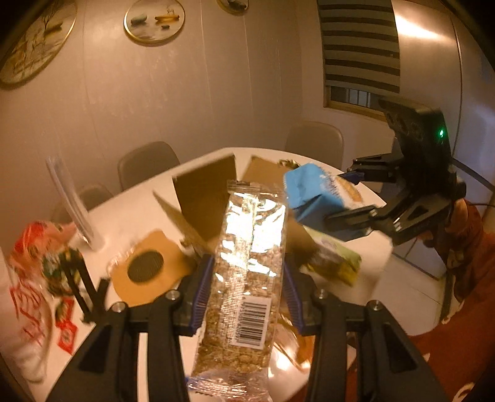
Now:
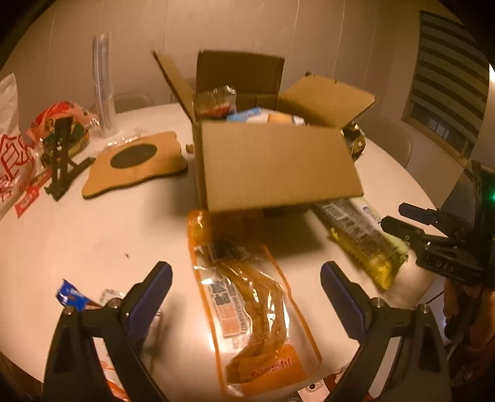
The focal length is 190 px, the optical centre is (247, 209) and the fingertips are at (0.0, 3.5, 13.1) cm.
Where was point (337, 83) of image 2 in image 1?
[279, 168]
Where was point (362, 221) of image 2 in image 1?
[324, 252]
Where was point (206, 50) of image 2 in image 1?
[177, 175]
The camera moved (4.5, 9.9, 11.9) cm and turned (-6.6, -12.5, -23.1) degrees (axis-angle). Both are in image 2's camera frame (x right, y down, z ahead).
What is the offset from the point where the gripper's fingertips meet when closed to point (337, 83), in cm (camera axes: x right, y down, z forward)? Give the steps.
In image 1: (279, 168)
Lens distortion: too large to triangulate
Estimated depth ≈ 19.2 cm
Right of the camera ≈ 12.0 cm
Down from the camera ≈ -16.9 cm
Offset = (right, down, depth) - fingertips = (12.0, -16.9, 19.2) - (0.0, 3.5, 13.1) = (12.0, -20.4, 6.1) cm
If I closed now, would that point be between the fingertips? no
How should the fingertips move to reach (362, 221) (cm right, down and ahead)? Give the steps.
In image 1: (324, 252)
Lens distortion: too large to triangulate
Estimated depth ≈ 19.4 cm
Right of the camera ≈ 13.5 cm
Down from the camera ≈ 1.4 cm
Offset = (right, down, depth) - fingertips = (13.5, 1.4, 19.4) - (0.0, 3.5, 13.1) = (13.5, -2.1, 6.3) cm
If I closed now, would that point be between the fingertips? no
